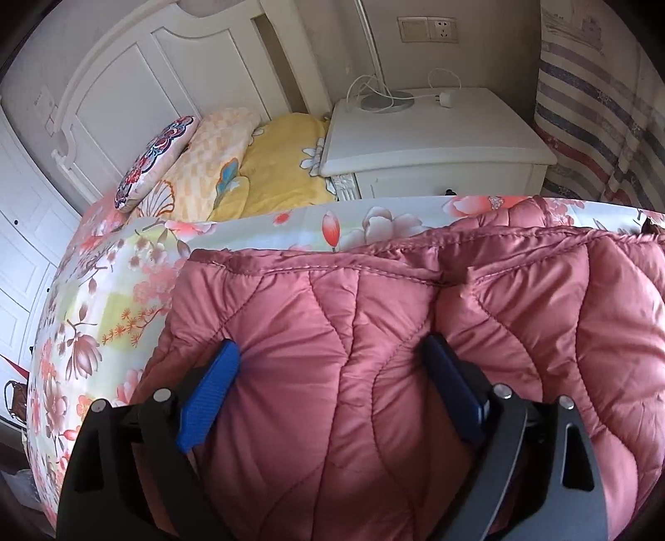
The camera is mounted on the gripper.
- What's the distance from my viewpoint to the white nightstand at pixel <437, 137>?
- 45.4 centimeters
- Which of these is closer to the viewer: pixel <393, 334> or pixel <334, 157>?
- pixel <393, 334>
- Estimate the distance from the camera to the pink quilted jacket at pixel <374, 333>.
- 10.4 centimeters
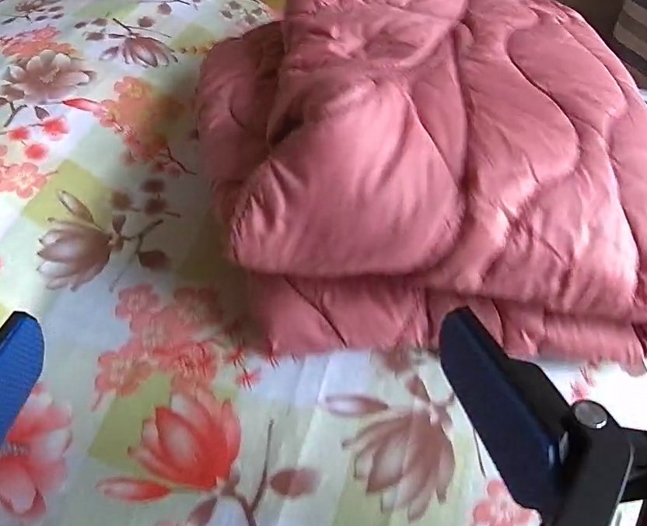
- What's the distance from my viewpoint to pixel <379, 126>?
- 17.5 centimeters
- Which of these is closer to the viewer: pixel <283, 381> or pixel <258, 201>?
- pixel <258, 201>
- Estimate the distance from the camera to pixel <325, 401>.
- 23.8 centimeters
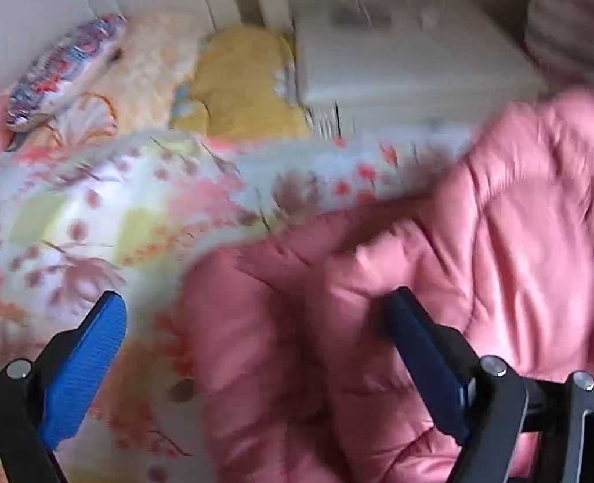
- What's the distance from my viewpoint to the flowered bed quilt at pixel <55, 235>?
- 27.6 centimeters
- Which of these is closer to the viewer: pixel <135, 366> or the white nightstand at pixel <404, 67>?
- pixel <135, 366>
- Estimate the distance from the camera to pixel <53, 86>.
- 57.7 centimeters
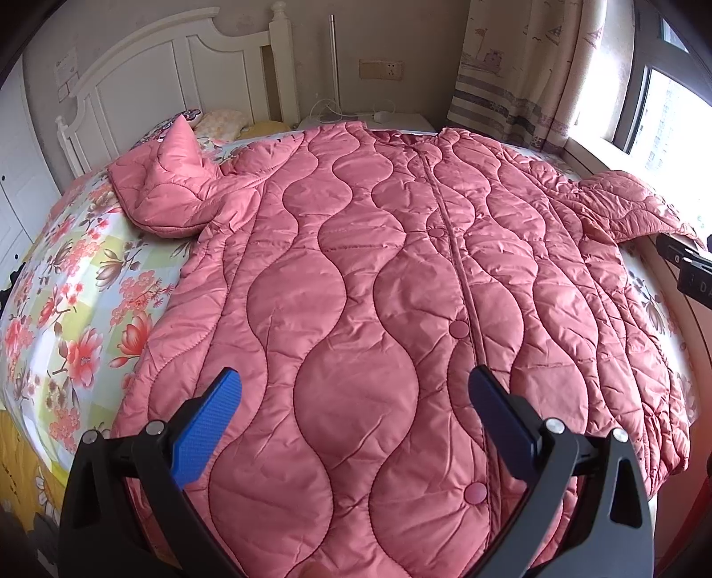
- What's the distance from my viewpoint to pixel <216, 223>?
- 25.6 centimeters
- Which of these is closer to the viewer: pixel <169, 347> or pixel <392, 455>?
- pixel <392, 455>
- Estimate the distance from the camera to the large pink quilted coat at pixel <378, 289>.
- 21.4 centimeters
